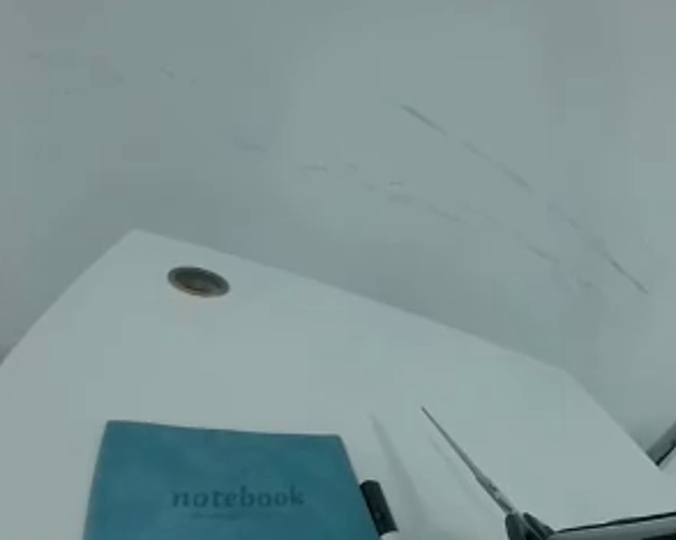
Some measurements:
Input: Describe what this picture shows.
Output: A teal notebook, a pen or marker with a black cap, and a thin pointed metal tool lie on a white tabletop next to a scuffed pale wall.
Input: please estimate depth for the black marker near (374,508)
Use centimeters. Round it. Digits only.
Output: 17
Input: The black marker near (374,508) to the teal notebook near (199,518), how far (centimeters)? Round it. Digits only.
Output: 10
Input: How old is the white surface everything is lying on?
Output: I can't tell its age from the photo.
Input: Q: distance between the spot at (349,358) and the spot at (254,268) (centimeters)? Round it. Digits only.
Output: 21
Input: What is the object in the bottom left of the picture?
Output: A teal notebook
